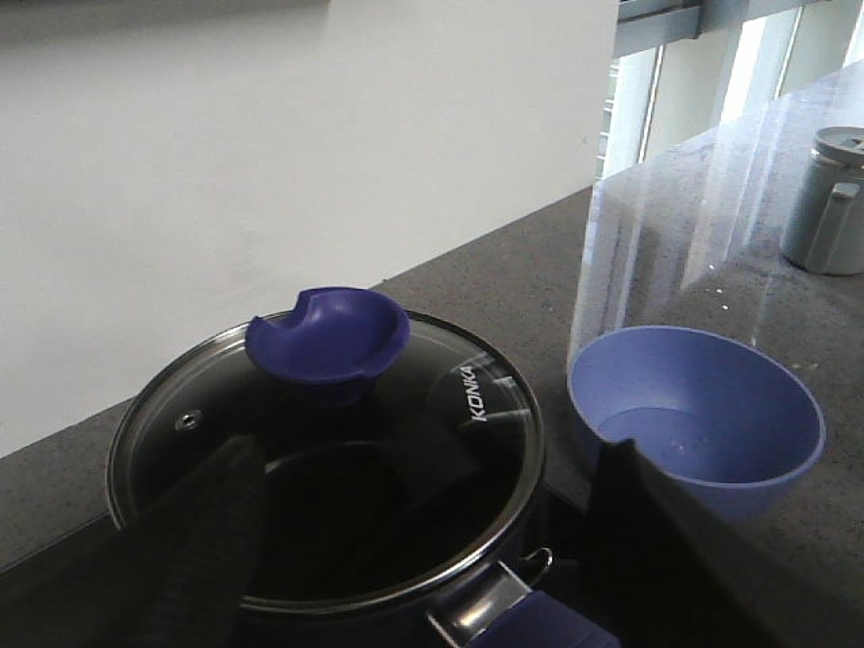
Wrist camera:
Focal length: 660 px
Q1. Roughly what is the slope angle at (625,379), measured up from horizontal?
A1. 71°

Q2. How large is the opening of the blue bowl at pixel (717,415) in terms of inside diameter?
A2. 0.135 m

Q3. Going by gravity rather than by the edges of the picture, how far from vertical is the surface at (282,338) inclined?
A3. 67°

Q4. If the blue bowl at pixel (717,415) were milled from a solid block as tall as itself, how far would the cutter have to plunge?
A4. 0.059 m

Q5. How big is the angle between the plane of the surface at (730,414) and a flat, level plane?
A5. 62°

